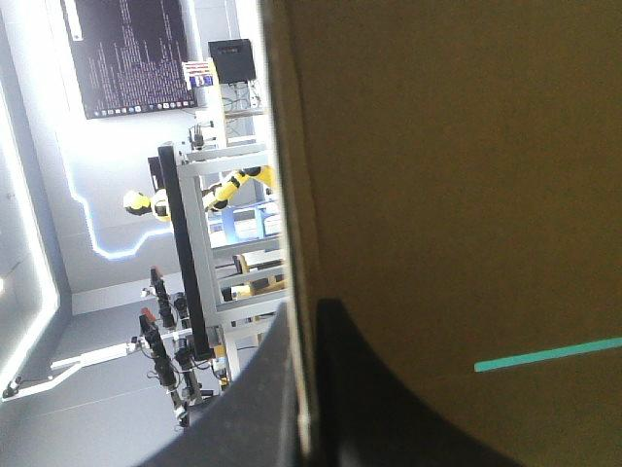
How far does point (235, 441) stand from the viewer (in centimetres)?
6.4

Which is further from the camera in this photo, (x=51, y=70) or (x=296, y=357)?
(x=51, y=70)

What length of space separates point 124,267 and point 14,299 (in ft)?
3.673

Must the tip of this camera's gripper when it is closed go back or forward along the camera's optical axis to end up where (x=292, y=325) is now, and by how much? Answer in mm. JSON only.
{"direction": "back", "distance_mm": 22}

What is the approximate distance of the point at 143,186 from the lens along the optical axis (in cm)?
509.4

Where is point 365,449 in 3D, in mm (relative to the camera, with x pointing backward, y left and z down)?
(-61, -7, 30)

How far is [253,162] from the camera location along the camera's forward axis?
1825mm

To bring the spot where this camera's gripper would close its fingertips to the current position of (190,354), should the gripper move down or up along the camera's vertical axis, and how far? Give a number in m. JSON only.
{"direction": "down", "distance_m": 0.510}

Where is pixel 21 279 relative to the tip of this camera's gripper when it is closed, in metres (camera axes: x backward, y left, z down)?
(-4.323, 2.610, 0.611)

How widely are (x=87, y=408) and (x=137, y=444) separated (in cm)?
62.4

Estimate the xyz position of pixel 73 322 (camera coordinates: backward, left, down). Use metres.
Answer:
(-5.003, 2.409, 1.165)

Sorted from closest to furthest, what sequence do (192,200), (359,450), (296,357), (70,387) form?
(359,450) → (296,357) → (192,200) → (70,387)

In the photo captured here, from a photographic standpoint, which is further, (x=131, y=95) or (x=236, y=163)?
(x=131, y=95)

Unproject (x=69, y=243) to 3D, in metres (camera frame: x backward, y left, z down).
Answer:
(-5.023, 2.462, 0.354)

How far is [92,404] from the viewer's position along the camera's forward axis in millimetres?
3676

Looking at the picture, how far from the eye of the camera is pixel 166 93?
16.388ft

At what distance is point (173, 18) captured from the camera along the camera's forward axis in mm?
4862

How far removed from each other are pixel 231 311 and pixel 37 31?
4.137 metres

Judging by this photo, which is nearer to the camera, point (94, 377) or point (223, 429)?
point (223, 429)

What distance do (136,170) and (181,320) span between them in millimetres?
3306

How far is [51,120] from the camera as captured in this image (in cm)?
477.9

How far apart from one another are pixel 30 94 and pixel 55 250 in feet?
5.087

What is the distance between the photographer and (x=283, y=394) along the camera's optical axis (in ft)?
0.252

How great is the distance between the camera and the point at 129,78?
488.4 cm

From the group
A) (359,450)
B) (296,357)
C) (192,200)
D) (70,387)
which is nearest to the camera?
(359,450)

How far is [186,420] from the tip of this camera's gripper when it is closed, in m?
1.774

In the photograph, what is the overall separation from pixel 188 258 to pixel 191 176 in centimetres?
29.9
